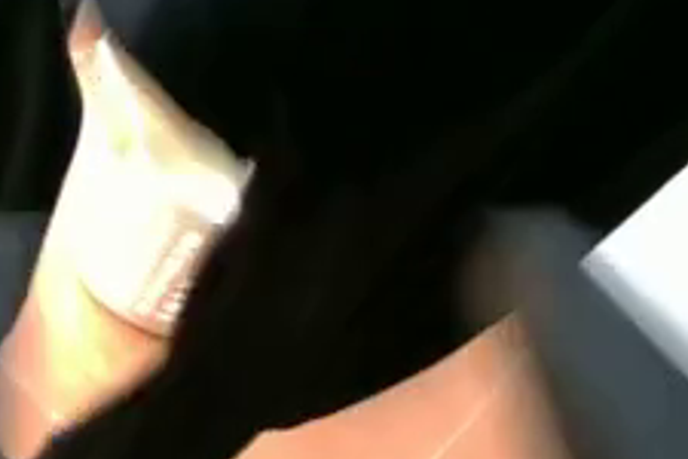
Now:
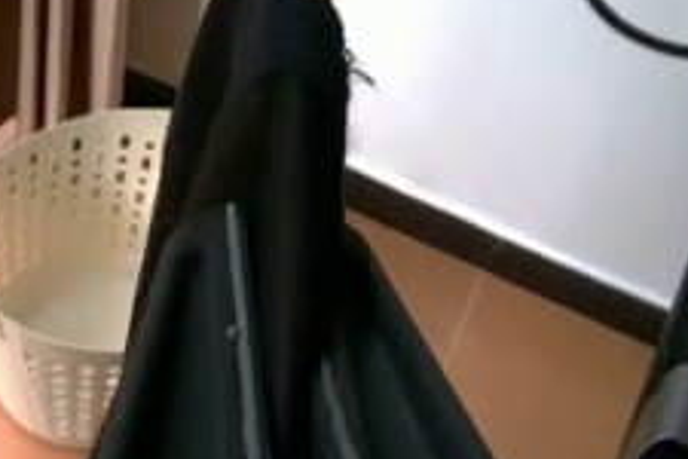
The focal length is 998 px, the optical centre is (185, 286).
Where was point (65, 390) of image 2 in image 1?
[159, 256]
